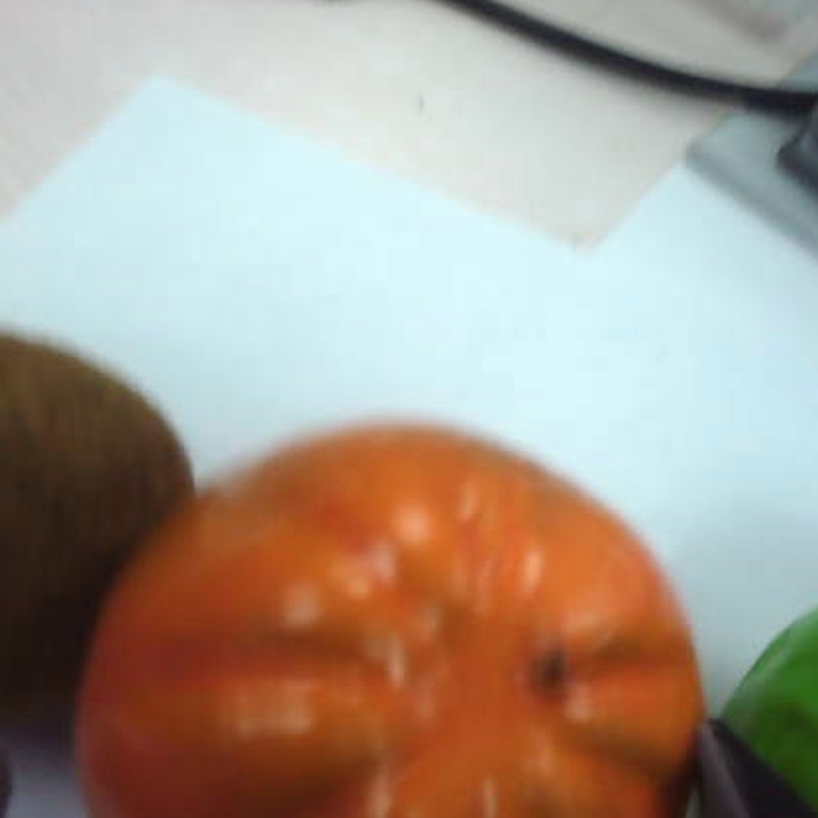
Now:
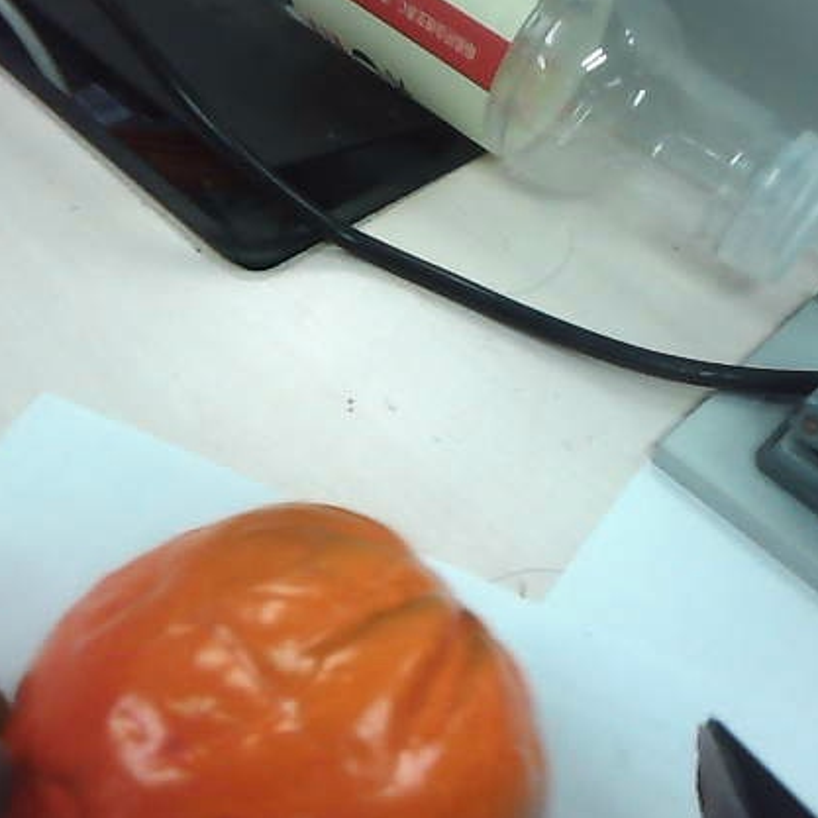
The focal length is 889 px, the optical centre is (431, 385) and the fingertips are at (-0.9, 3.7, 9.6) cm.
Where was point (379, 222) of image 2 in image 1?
out of view
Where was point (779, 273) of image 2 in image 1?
[798, 17]
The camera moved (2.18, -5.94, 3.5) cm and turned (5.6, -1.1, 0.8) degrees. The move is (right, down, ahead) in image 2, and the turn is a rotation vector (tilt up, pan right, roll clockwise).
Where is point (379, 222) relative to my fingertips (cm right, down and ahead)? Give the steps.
Same point in image 1: out of view, so can't triangulate
Estimated depth ~ 26.9 cm
Right of the camera = (x - centre x) * depth / focal length = (379 - 431) * 26.9 / 889 = -1.6 cm
Down from the camera = (y - centre y) * depth / focal length = (222 - 385) * 26.9 / 889 = -4.9 cm
From the fingertips = (right, down, depth) - fingertips = (-1.6, -4.9, 26.9) - (-0.9, 3.7, 9.6) = (-0.7, -8.6, 17.3) cm
Between the fingers? no
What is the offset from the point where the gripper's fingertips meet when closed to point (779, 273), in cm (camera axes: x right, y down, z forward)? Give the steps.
Same point in image 1: (798, 17)
Lens distortion: small
Corrected for the turn = (798, 17) rotated by (-5.6, 1.1, -0.8) degrees = (800, 108)
Parallax in y = 108 - 273 = -165 px
Pixels from centre = 108 - 385 = -277 px
Depth = (focal length * move down - pixels from centre * move ahead) / parallax = (889 * (-5.94) - (-277) * 3.5) / (-165) = (-5280.66 - (-969.5)) / (-165) = -4311.16 / (-165) = 26.1 cm
Right of the camera = (x - centre x) * depth / focal length = (779 - 431) * 26.1 / 889 = 10.2 cm
Down from the camera = (y - centre y) * depth / focal length = (273 - 385) * 26.1 / 889 = -3.3 cm
From the fingertips = (right, down, depth) - fingertips = (10.2, -3.3, 26.1) - (-0.9, 3.7, 9.6) = (11.1, -7.0, 16.5) cm
Between the fingers? no
